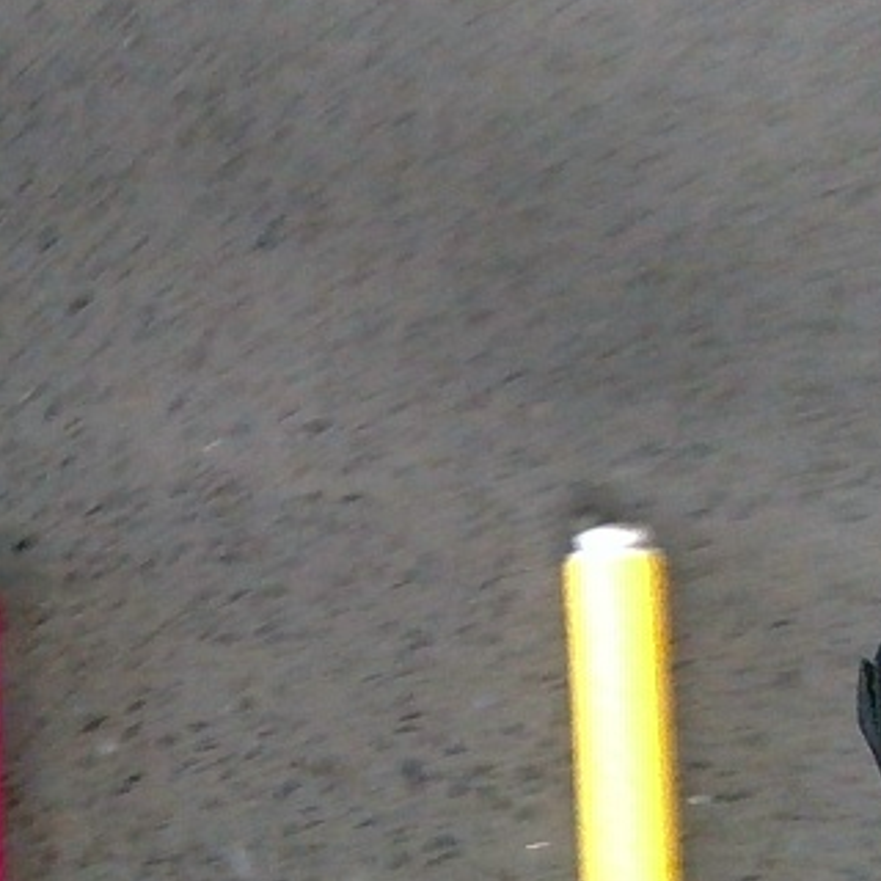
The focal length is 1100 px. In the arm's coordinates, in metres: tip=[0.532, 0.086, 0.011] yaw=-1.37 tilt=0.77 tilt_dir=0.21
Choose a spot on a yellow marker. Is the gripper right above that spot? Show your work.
Yellow marker: pixel (615, 574)
Where the gripper would land: (352, 677)
Offset right in the image ≈ 0.047 m
Offset up in the image ≈ 0.018 m
Image right, in the arm's axes = (cos(yaw), sin(yaw)) = (cos(-1.37), sin(-1.37)) = (0.199, -0.980)
Image up, in the arm's axes = (-sin(yaw), cos(yaw)) = (0.980, 0.199)
Move = offset right × image right + offset up × image up = 0.047 × (0.199, -0.980) + 0.018 × (0.980, 0.199) = (0.027, -0.042) m
Goal = tip + move = (0.532, 0.086) + (0.027, -0.042) = (0.559, 0.044) m
Distance to move = √(0.027² + (-0.042)²) = 0.050 m
Lined up (within 0.02 m)? 0.050 ≥ 0.02, so no
